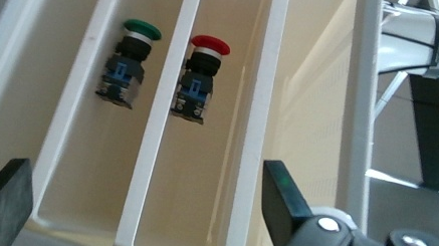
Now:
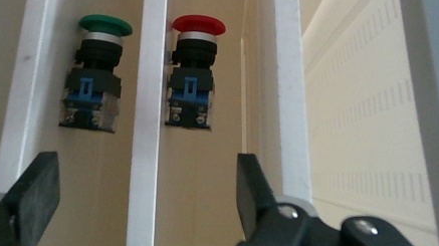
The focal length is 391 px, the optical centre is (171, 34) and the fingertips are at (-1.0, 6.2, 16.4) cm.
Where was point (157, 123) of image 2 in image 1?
[167, 108]
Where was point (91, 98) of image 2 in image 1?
[123, 79]
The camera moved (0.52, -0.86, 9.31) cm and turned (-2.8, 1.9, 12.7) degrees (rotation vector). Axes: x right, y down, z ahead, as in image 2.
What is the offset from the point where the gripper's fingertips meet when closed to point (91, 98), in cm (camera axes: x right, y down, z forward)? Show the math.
Same point in image 1: (123, 79)
Lens distortion: small
Corrected for the turn = (123, 79) rotated by (2.8, -1.9, -12.7) degrees = (119, 71)
Shift in x = 119 - 91 = 28 px
Pixels from centre = 119 - 171 = -52 px
Depth = (focal length * move right - pixels from centre * move ahead) / shift = (391 * 0.52 - (-52) * 9.31) / 28 = (203.32 - (-484.12)) / 28 = 687.44 / 28 = 24.6 cm
Right of the camera = (x - centre x) * depth / focal length = (91 - 171) * 24.6 / 391 = -5.0 cm
Down from the camera = (y - centre y) * depth / focal length = (98 - 34) * 24.6 / 391 = 4.0 cm
From the fingertips = (right, down, depth) - fingertips = (-5.0, 4.0, 24.6) - (-1.0, 6.2, 16.4) = (-4.0, -2.2, 8.2) cm
Is that point where the fingertips would close? no
